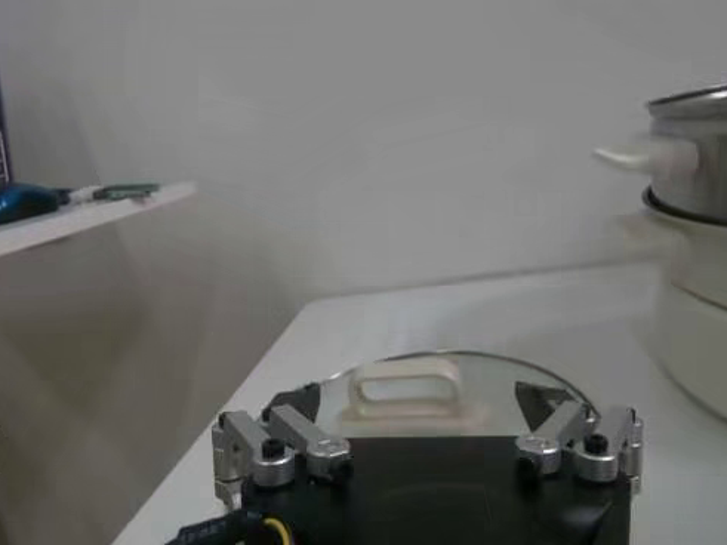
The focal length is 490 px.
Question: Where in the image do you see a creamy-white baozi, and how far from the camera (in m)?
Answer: Not in view

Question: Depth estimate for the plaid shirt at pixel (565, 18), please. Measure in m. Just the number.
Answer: No plaid shirt visible

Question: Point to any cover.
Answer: (427, 390)

